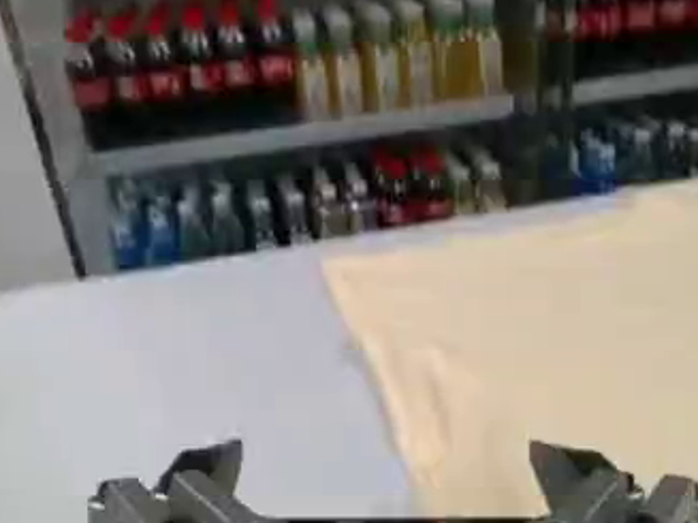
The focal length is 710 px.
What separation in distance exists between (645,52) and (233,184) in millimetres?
947

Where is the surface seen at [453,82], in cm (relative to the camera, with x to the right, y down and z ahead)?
(21.4, -36.6, 145.6)

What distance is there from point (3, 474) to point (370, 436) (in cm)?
23.3

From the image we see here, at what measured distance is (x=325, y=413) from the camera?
1.519 ft

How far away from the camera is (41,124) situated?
127.0cm

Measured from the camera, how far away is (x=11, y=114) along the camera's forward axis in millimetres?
1916

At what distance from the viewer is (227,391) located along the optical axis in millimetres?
495

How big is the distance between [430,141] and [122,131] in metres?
0.681

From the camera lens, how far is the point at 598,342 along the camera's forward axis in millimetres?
505

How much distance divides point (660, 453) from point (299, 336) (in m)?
0.273

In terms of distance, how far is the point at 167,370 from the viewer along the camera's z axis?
0.530 meters

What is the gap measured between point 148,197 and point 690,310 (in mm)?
1322

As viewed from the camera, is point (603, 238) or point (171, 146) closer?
point (603, 238)

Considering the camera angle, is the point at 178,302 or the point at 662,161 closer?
the point at 178,302

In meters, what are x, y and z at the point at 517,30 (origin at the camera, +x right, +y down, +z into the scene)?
(0.335, -0.456, 1.411)

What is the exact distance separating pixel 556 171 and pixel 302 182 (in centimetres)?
55.8

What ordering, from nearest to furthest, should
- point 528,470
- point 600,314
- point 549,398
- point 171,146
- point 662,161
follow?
point 528,470 < point 549,398 < point 600,314 < point 171,146 < point 662,161

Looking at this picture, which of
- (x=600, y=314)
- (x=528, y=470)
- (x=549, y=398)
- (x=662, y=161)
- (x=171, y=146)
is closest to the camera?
(x=528, y=470)

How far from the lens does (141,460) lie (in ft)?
1.430

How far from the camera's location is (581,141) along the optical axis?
5.353 feet

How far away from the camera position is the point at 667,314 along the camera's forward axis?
52.8 cm

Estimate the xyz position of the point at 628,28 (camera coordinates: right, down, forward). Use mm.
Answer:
(580, -481, 1471)
